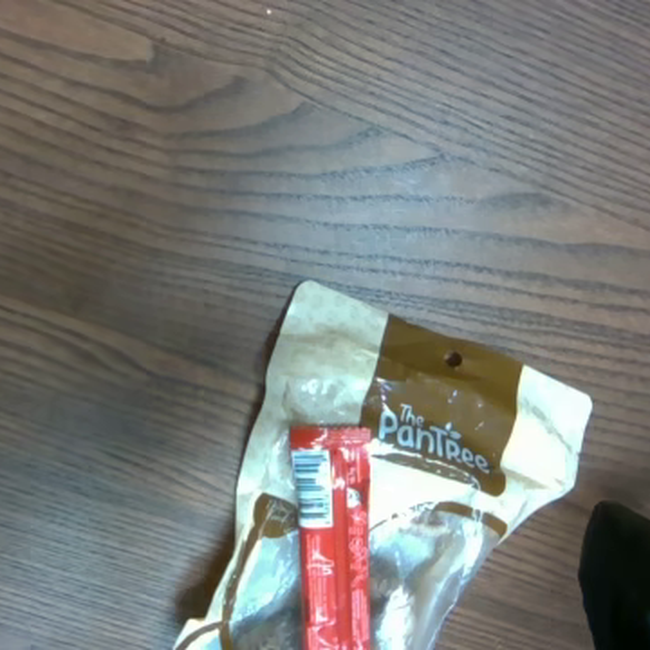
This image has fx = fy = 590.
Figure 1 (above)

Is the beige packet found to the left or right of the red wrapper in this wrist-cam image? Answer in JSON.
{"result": "right"}
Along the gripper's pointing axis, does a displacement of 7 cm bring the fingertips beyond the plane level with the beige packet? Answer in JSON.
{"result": false}
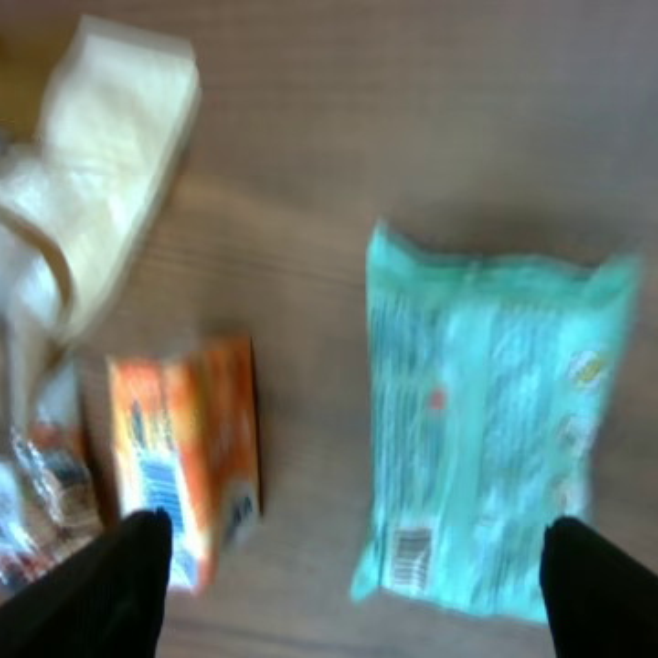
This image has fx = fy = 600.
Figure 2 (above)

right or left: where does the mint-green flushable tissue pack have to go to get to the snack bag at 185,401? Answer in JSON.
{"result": "left"}
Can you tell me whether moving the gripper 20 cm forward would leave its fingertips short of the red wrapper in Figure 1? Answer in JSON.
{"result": false}
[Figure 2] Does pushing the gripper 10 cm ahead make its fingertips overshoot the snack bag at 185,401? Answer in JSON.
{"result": true}
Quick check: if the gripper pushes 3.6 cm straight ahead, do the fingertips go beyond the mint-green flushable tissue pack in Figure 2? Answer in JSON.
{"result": false}
